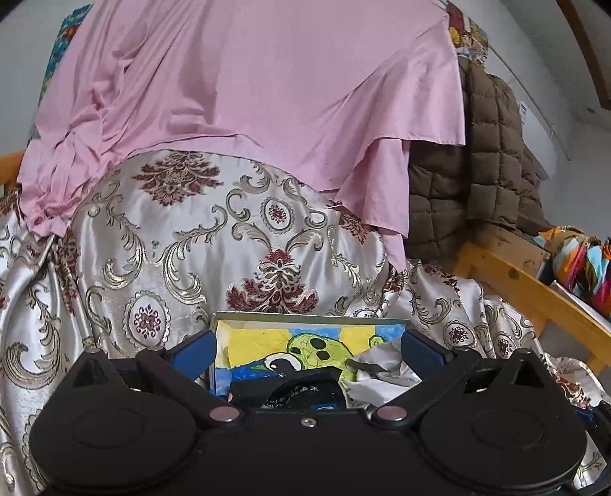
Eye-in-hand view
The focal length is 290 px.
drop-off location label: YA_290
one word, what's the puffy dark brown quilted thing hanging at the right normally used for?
Warmth

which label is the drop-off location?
The drop-off label is YA_290.

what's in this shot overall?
A black two-jawed gripper is in front of a box with a colorful cartoon print and some cloth-like items in it, with a patterned silvery fabric and a pink cloth draped behind.

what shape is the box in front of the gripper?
rectangular with straight sides

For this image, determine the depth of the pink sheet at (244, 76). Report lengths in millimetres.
685 mm

